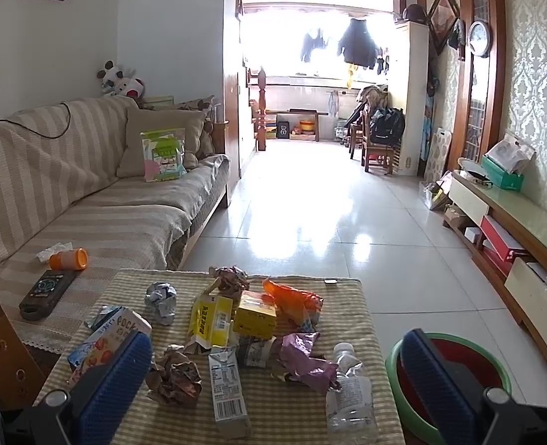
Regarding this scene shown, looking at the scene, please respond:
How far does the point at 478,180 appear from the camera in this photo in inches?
60.61

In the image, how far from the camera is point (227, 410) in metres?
0.301

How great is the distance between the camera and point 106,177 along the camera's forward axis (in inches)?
56.35

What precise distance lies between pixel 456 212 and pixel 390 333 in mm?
1136

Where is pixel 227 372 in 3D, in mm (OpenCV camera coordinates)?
(-59, 189, 353)

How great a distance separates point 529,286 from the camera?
0.957 metres

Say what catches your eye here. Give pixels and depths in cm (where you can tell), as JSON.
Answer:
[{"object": "clear plastic bottle", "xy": [349, 396]}, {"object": "purple wrapper", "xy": [306, 360], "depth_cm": 33.8}]

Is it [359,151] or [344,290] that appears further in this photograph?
[359,151]

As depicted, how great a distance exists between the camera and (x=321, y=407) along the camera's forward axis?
1.172ft

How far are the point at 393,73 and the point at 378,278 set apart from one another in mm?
2629

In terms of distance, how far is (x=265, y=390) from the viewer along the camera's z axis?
38.3 cm

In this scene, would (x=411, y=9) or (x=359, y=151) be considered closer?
(x=411, y=9)

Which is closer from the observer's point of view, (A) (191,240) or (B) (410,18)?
(A) (191,240)

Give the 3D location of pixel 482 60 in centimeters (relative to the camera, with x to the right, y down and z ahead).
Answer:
(154.9, -125.3, 166.7)

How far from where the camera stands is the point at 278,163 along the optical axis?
326.7cm

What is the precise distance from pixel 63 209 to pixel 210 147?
1.001 m

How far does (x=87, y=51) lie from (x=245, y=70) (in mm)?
1582

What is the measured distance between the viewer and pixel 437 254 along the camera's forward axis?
1585mm
